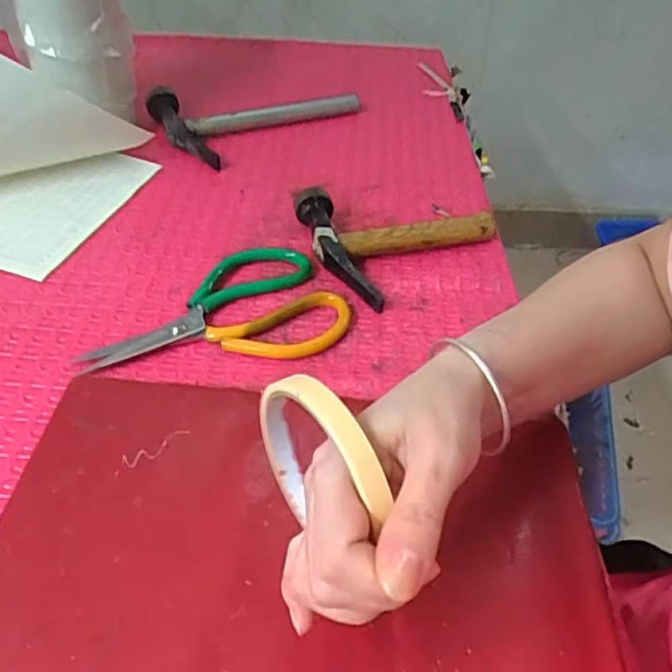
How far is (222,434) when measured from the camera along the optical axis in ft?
1.18

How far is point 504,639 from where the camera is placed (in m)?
0.29

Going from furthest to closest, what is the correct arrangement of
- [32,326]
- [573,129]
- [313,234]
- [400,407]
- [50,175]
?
1. [573,129]
2. [50,175]
3. [313,234]
4. [32,326]
5. [400,407]

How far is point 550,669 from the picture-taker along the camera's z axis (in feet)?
0.91

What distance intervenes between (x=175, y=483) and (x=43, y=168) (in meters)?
0.40

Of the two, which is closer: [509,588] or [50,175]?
[509,588]

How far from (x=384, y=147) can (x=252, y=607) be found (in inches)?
18.81

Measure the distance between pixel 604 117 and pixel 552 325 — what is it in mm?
1373

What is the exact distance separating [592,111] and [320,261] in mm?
1217

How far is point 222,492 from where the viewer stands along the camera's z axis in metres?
0.34

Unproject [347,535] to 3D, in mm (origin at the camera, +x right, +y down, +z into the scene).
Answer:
(4, 64, 199)

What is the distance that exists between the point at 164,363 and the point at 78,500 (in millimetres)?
120

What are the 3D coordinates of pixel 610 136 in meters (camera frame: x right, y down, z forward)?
(0.660, -0.480, 1.494)

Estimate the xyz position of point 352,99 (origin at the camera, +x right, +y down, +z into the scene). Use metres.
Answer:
(0.018, -0.263, 0.690)

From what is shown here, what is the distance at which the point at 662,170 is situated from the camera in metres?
1.57

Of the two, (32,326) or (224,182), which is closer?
(32,326)

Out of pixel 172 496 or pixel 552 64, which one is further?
pixel 552 64

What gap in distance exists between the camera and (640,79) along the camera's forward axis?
142.1 centimetres

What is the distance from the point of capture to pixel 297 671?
274 millimetres

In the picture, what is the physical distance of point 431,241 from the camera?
0.52 m

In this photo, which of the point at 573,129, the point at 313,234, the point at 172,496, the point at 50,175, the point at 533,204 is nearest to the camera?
the point at 172,496

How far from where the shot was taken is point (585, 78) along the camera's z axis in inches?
54.88

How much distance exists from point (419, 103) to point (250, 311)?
39.2 centimetres
